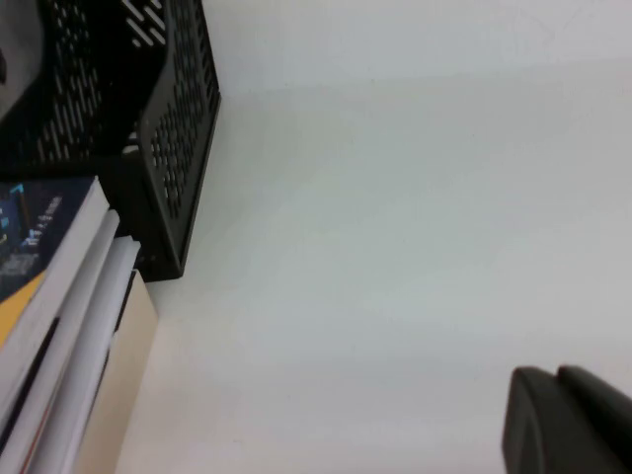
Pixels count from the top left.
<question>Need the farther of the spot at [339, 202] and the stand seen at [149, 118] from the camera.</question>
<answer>the spot at [339, 202]</answer>
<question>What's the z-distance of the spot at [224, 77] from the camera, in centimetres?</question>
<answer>57.8 centimetres</answer>
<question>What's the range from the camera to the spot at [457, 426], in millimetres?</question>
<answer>290 millimetres</answer>
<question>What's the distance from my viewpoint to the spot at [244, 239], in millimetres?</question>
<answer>414 millimetres</answer>
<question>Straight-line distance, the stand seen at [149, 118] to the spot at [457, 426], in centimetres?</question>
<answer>23.8 centimetres</answer>
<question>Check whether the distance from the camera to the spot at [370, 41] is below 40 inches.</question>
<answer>yes</answer>
